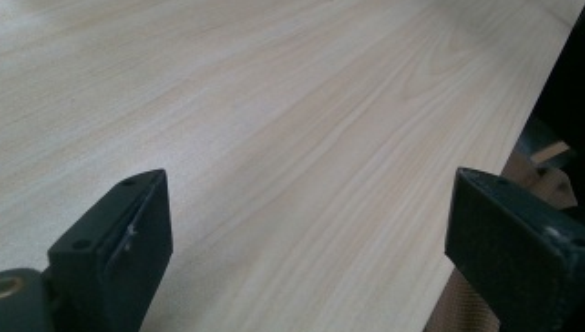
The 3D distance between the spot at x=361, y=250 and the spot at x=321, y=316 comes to 3.5 cm.
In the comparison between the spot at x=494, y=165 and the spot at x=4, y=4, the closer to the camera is the spot at x=4, y=4.
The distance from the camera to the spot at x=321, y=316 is 14.9 cm.
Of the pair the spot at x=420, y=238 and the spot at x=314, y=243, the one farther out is the spot at x=420, y=238.
